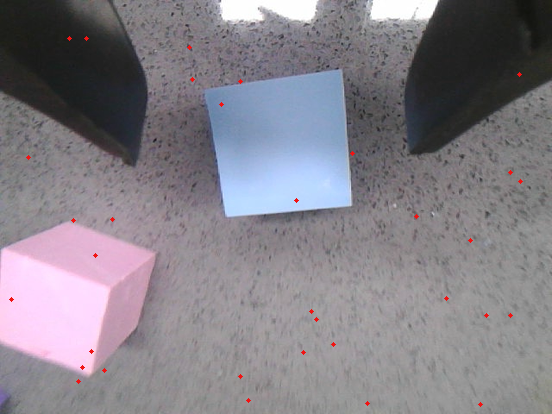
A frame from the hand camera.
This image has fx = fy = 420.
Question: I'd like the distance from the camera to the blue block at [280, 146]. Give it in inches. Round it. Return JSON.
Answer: {"estimate_in": 8}

